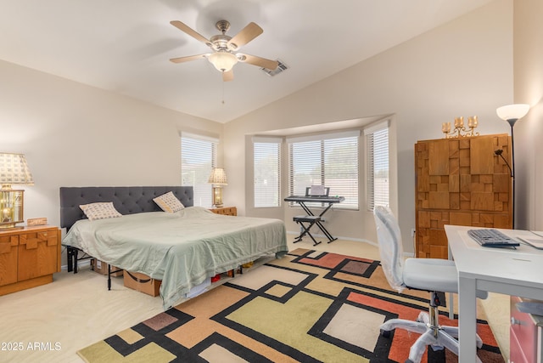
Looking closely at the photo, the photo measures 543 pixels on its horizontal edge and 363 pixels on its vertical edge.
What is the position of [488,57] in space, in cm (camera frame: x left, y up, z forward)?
(-282, 161, 329)

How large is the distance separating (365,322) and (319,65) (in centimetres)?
364

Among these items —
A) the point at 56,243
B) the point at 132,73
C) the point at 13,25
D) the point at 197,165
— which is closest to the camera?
the point at 13,25

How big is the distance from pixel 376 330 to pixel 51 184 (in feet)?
13.2

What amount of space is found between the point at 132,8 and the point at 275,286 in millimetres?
3130

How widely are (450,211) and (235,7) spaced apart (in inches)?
134

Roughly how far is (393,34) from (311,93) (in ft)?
5.27

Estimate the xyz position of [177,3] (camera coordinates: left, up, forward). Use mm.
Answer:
(894, 1691, 2410)

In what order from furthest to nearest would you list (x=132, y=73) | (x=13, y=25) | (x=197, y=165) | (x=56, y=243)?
(x=197, y=165) > (x=132, y=73) > (x=56, y=243) > (x=13, y=25)

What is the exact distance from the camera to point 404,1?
9.43 ft

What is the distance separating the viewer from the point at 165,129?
460cm

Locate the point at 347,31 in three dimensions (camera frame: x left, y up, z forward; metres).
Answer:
(-0.98, 1.94, 3.27)

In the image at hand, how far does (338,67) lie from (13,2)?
13.1 ft

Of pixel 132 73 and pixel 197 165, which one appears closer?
pixel 132 73

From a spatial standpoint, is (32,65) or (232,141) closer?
(32,65)

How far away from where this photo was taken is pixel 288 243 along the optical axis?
4805 millimetres

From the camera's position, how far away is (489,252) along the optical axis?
131 centimetres

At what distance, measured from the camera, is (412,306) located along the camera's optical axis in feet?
7.59

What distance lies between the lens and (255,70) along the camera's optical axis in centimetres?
388

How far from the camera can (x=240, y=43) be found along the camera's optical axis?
2.44 metres

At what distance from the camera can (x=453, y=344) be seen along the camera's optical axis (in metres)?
1.62

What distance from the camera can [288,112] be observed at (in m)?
5.05
